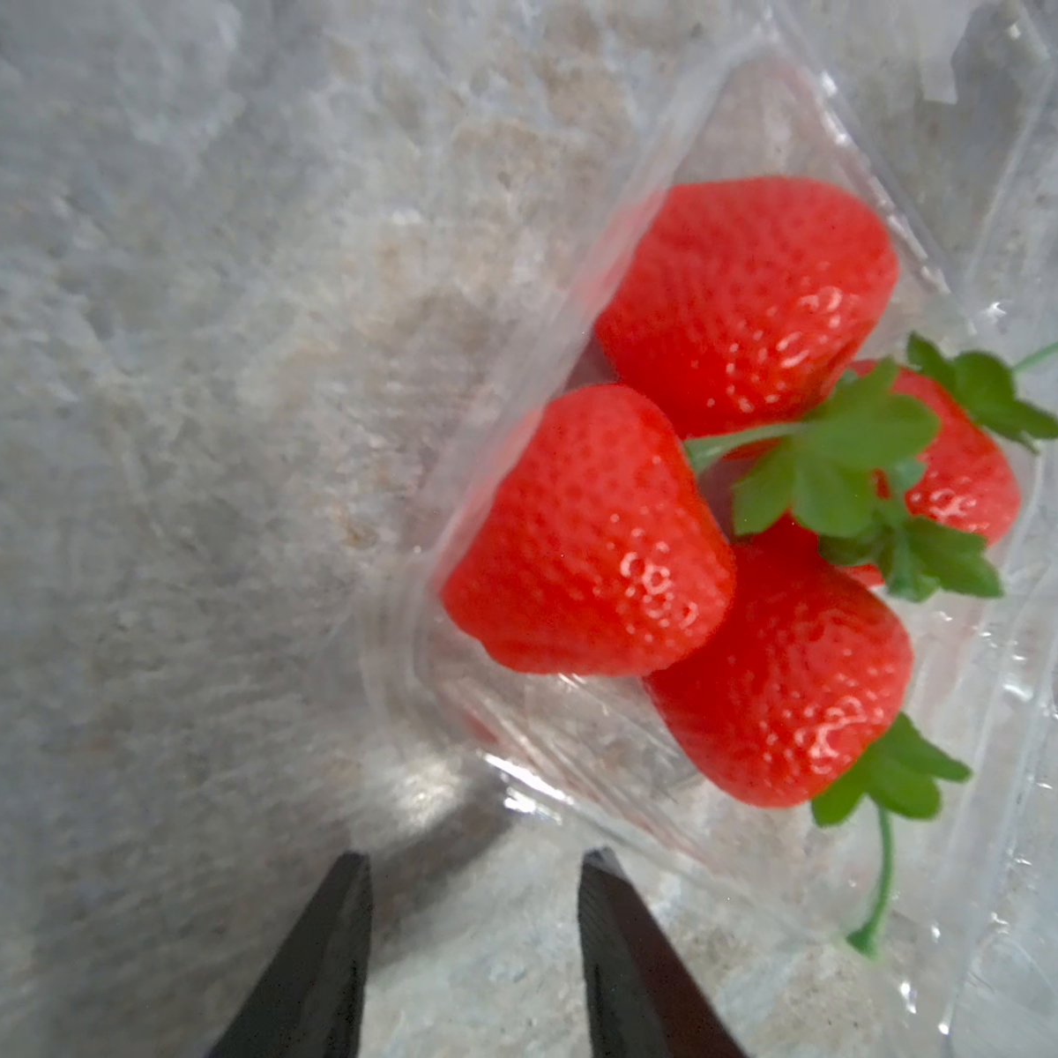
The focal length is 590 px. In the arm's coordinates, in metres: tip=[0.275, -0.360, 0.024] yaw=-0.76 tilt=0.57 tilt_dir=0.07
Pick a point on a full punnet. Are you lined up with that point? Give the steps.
Full punnet: at (568, 761)
Going straight down, the gripper lands at: (456, 844)
Gap right in the image ≈ 0.022 m
Gap up in the image ≈ 0.010 m
Image right, in the arm's axes = (cos(yaw), sin(yaw)) = (cos(-0.76), sin(-0.76)) = (0.725, -0.689)
Image up, in the arm's axes = (-sin(yaw), cos(yaw)) = (0.689, 0.725)
Move = gap right × image right + gap up × image up = 0.022 × (0.725, -0.689) + 0.010 × (0.689, 0.725) = (0.023, -0.008) m
New position = tip + move = (0.275, -0.360) + (0.023, -0.008) = (0.298, -0.368) m
Length of the move = √(0.023² + (-0.008)²) = 0.024 m
Lined up (within 0.02 m)? 0.024 ≥ 0.02, so no
